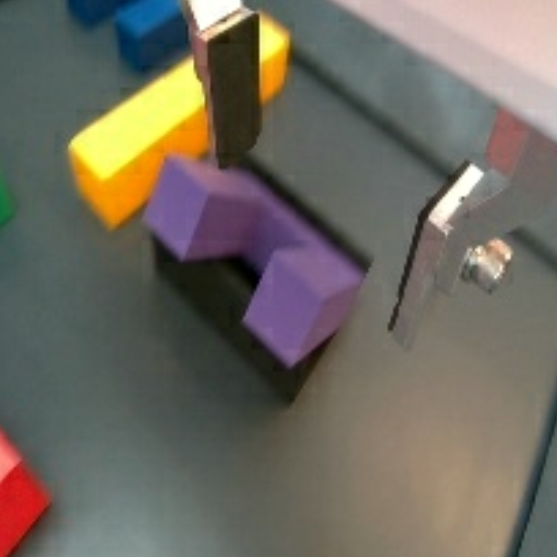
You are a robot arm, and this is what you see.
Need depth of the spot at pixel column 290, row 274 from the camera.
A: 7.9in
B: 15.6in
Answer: A: 7.9in
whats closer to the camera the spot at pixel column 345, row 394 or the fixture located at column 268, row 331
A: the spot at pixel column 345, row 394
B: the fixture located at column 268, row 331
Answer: B: the fixture located at column 268, row 331
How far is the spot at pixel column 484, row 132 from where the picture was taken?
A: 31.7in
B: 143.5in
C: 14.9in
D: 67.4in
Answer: C: 14.9in
